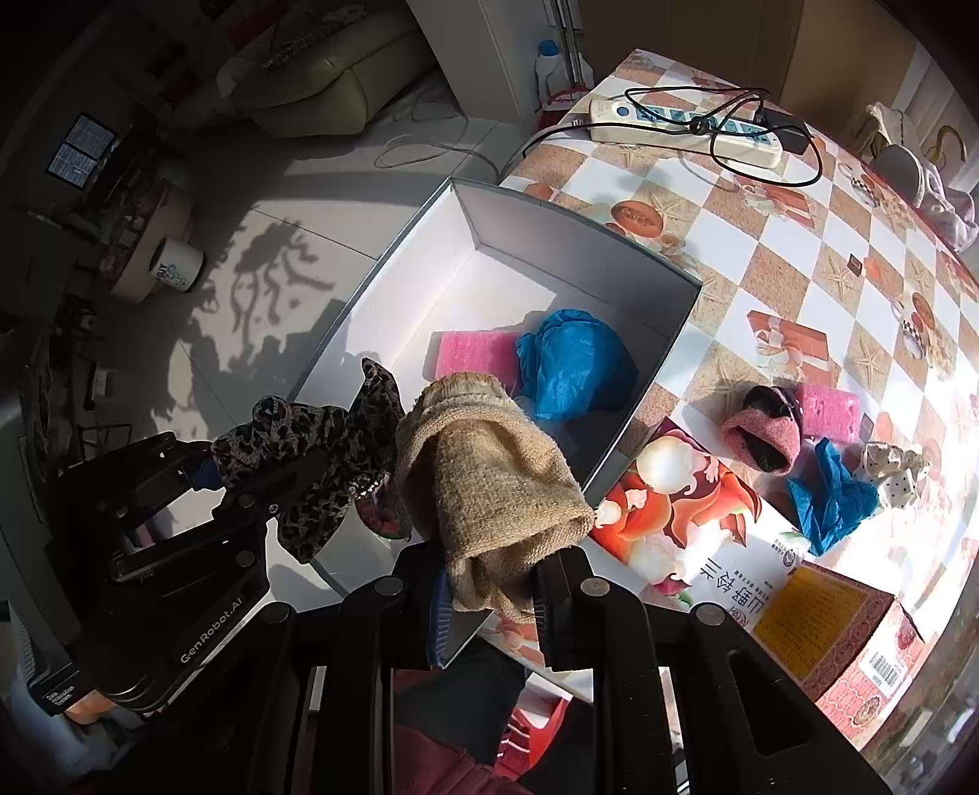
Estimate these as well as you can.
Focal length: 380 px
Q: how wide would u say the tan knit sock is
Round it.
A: 5 centimeters
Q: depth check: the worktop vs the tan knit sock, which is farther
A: the worktop
